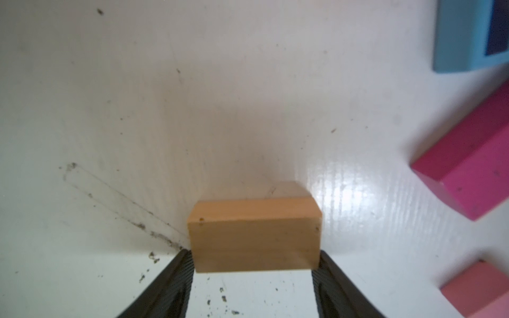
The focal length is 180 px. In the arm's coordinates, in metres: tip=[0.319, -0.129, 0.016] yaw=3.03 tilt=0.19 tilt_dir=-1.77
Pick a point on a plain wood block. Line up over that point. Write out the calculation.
Plain wood block: at (246, 234)
Where the gripper would land: (254, 258)
Error right in the picture ≈ -0.004 m
Error up in the picture ≈ 0.023 m
Picture right, in the arm's axes = (cos(yaw), sin(yaw)) = (cos(3.03), sin(3.03)) = (-0.994, 0.111)
Picture up, in the arm's axes = (-sin(yaw), cos(yaw)) = (-0.111, -0.994)
Move = error right × picture right + error up × picture up = -0.004 × (-0.994, 0.111) + 0.023 × (-0.111, -0.994) = (0.001, -0.023) m
Target = tip + move = (0.319, -0.129) + (0.001, -0.023) = (0.320, -0.152) m
Length of the move = √(0.001² + (-0.023)²) = 0.023 m
Already lined up (within 0.02 m)? 0.023 ≥ 0.02, so no
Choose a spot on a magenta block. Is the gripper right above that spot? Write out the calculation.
Magenta block: at (462, 169)
Where the gripper would land: (254, 258)
Error right in the picture ≈ 0.079 m
Error up in the picture ≈ 0.052 m
Picture right, in the arm's axes = (cos(yaw), sin(yaw)) = (cos(3.03), sin(3.03)) = (-0.994, 0.111)
Picture up, in the arm's axes = (-sin(yaw), cos(yaw)) = (-0.111, -0.994)
Move = error right × picture right + error up × picture up = 0.079 × (-0.994, 0.111) + 0.052 × (-0.111, -0.994) = (-0.084, -0.043) m
Target = tip + move = (0.319, -0.129) + (-0.084, -0.043) = (0.235, -0.172) m
Length of the move = √((-0.084)² + (-0.043)²) = 0.094 m
Lined up (within 0.02 m)? 0.094 ≥ 0.02, so no
